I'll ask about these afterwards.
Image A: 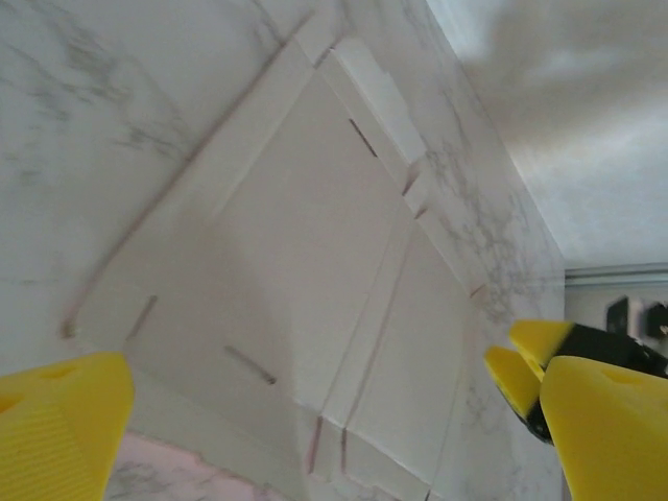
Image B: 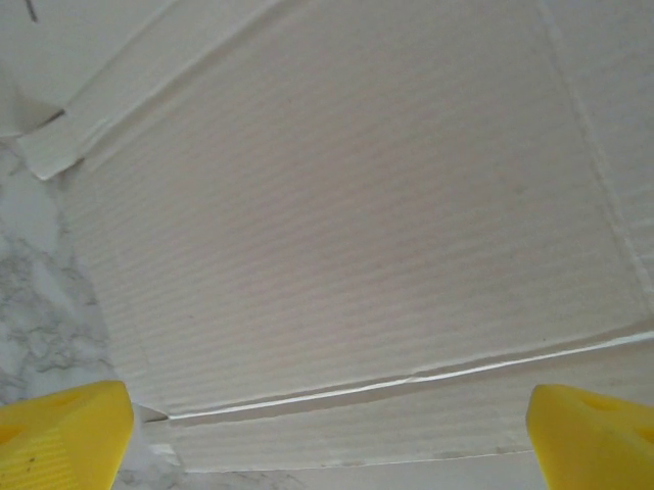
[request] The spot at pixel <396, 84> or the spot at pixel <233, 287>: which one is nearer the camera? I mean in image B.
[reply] The spot at pixel <396, 84>.
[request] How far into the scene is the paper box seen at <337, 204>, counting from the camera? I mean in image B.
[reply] Approx. 138 millimetres.
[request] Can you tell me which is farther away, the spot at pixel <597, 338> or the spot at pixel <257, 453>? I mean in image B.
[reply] The spot at pixel <257, 453>.
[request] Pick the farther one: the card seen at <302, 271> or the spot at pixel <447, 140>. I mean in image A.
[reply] The spot at pixel <447, 140>.
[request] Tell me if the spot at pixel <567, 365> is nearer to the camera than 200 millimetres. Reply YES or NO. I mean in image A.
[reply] YES.
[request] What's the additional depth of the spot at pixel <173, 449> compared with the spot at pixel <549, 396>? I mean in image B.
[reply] Approx. 107 millimetres.
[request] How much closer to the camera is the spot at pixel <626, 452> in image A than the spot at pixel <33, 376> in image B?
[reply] 171 millimetres.
